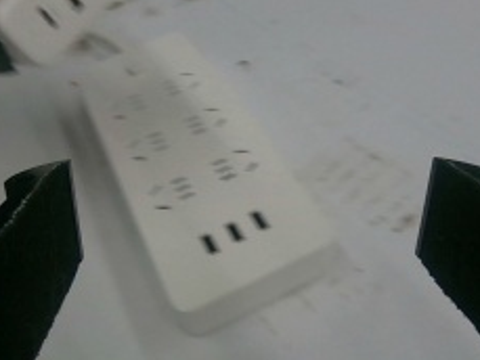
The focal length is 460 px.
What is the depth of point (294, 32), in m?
0.36
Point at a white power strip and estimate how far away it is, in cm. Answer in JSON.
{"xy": [237, 235], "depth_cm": 22.2}
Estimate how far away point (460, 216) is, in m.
0.10
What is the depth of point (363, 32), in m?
0.35
